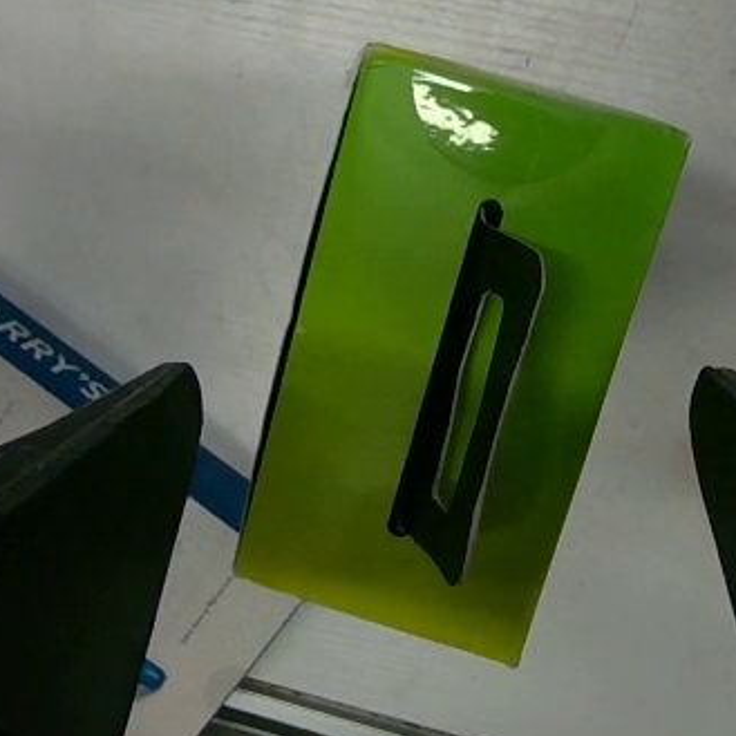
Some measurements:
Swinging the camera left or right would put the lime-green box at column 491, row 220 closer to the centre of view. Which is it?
Right
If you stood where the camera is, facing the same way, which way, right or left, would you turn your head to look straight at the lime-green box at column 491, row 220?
Right
